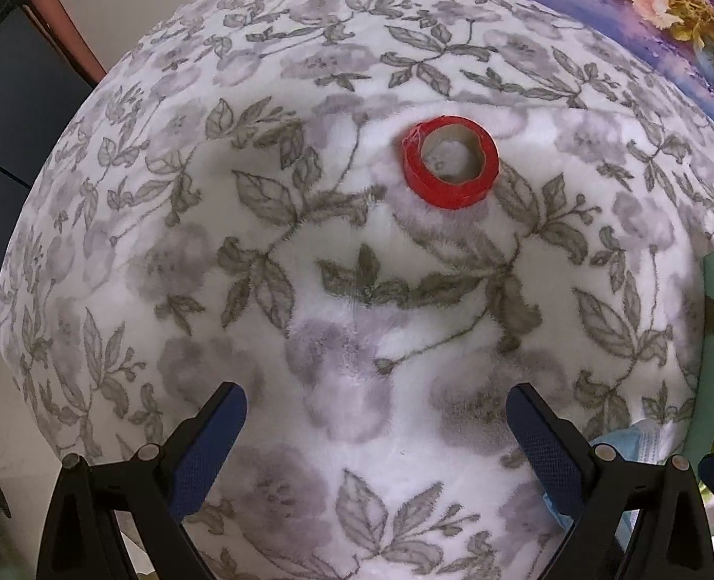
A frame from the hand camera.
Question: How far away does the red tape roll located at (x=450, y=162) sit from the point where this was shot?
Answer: Estimated at 6.6 inches.

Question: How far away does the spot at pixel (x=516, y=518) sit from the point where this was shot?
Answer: Estimated at 4.8 inches.

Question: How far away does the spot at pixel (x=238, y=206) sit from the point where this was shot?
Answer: Estimated at 7.0 inches.

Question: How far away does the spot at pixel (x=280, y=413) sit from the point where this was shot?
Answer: Estimated at 5.9 inches.

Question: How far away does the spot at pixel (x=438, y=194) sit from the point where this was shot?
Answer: Estimated at 6.1 inches.

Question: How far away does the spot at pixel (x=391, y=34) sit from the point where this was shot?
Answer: Estimated at 8.1 inches.

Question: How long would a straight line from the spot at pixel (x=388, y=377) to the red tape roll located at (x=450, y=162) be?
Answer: That's roughly 5.0 inches.

